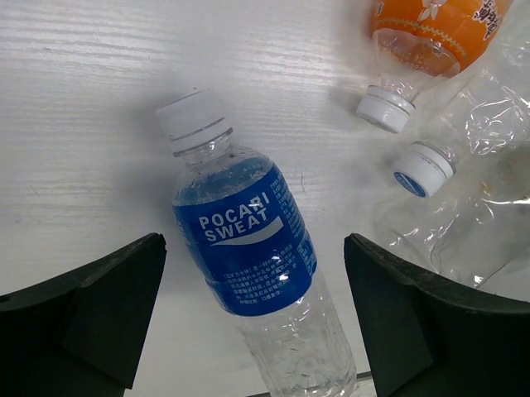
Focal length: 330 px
Along the gripper's forward direction, how far do the fingertips have left to the bottle at (238, 215)?
0.6 cm
How far apart are the jaw tips and the blue label at (247, 237)?
0.3 cm
Quick one: lateral offset from the jaws to the bottle at (238, 215)?
0.7 cm left
